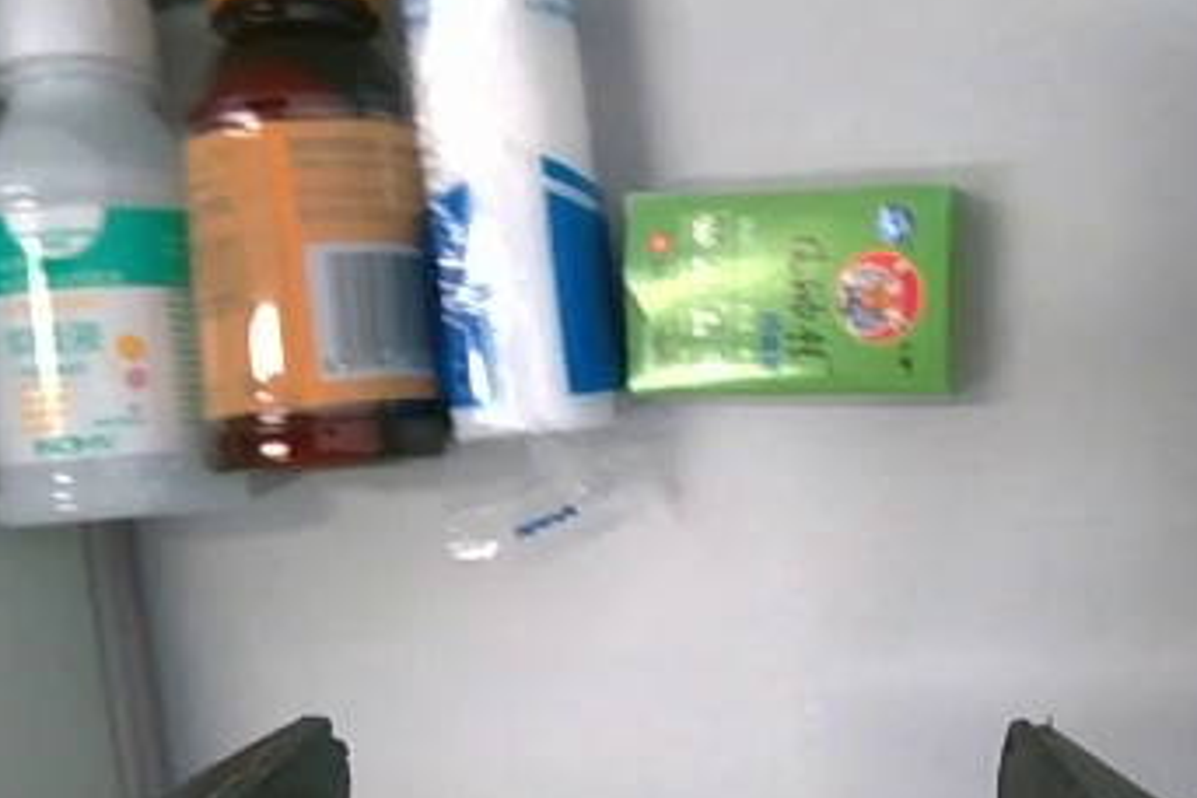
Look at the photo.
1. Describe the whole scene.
Several items sit in a row on a pale grey surface: a whitish bottle with a green-and-white label, a brown bottle with an orange label, a white-and-blue package in clear plastic, and a green box. Two dark gripper tips show at the bottom edge, and the right side of the surface is mostly empty.
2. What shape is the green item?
A rectangular box
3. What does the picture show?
A gripper's view of two bottles, a plastic-wrapped white-and-blue package and a small box on a light surface.
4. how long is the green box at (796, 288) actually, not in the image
around 2.3 inches
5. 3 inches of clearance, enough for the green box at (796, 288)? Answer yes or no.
yes
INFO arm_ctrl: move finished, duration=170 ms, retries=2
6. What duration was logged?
170 ms
